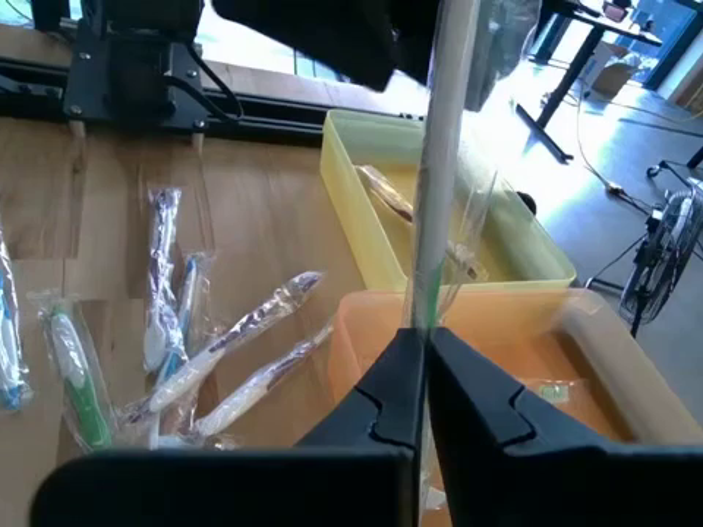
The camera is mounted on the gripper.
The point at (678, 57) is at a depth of 449.9 cm.
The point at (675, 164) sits 321.0 cm from the camera.
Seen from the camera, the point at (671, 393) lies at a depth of 35.2 cm.
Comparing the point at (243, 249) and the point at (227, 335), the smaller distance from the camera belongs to the point at (227, 335).
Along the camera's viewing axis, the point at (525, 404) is 6.6 cm out.
